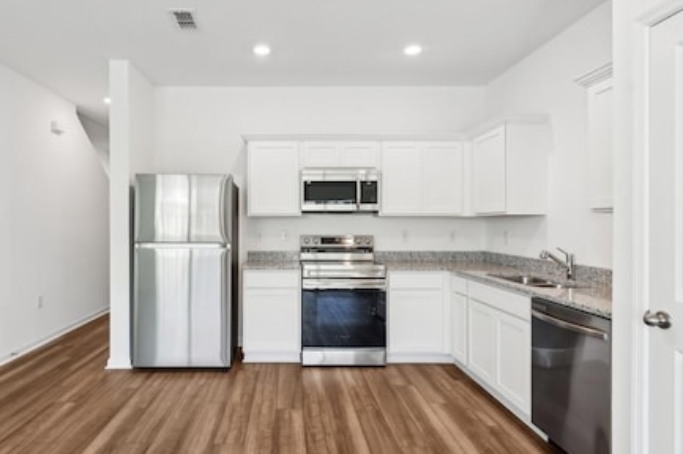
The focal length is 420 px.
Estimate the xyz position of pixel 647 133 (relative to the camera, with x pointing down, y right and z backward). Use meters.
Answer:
(-0.37, 1.17, -1.80)

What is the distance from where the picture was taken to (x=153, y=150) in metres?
4.17

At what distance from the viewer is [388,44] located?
3.45m

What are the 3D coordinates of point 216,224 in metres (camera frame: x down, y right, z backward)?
(-0.03, -1.12, -3.56)

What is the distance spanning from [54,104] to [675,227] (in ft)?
17.3

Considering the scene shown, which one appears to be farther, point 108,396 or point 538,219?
point 538,219

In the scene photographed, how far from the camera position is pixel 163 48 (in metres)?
3.25

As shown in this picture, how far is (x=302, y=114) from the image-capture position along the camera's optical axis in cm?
442

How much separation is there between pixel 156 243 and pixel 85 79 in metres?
1.94

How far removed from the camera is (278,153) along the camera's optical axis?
404 cm

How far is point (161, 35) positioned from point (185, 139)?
1378mm

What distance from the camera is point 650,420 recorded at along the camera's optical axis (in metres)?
1.82

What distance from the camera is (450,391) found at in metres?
3.40

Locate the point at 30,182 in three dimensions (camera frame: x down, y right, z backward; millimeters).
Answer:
(-462, -3179, -3842)

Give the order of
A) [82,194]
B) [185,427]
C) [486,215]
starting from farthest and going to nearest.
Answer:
[82,194]
[486,215]
[185,427]

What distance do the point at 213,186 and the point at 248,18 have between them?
55.9 inches

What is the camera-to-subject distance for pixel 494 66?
4.11m

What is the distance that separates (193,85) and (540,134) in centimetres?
332

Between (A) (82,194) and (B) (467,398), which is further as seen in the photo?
(A) (82,194)

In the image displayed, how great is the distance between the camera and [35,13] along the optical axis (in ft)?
8.42

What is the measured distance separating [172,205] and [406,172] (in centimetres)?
226

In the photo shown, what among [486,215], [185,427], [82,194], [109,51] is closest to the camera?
[185,427]
